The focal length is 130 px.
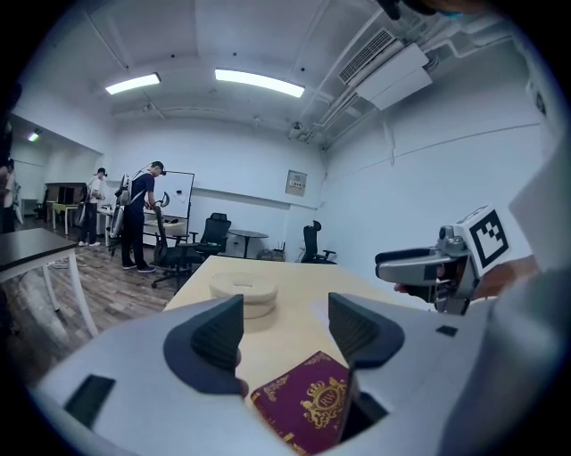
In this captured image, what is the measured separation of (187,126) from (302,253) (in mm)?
3870

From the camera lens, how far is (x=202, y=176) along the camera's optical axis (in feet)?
7.76

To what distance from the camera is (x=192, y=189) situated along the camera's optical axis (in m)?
2.40

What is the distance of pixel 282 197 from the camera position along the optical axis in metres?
2.85

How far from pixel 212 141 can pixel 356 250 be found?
342.0 centimetres

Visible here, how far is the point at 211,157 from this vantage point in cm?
236.3

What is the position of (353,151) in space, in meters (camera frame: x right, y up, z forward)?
(1.250, 1.422, 2.093)

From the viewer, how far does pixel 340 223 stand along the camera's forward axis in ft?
7.69

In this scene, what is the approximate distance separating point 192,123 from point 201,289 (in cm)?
350.6

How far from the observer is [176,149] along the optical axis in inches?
83.33

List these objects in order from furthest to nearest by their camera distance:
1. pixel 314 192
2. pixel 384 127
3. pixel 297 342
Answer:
pixel 314 192 > pixel 384 127 > pixel 297 342

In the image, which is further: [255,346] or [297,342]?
[297,342]

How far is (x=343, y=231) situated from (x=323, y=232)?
2.020 ft

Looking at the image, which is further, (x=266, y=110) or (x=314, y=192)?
(x=314, y=192)

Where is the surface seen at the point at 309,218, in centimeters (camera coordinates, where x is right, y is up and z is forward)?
(55.8, 25.5, 307.7)

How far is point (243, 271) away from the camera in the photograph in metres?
0.68

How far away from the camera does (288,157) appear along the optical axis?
2777mm
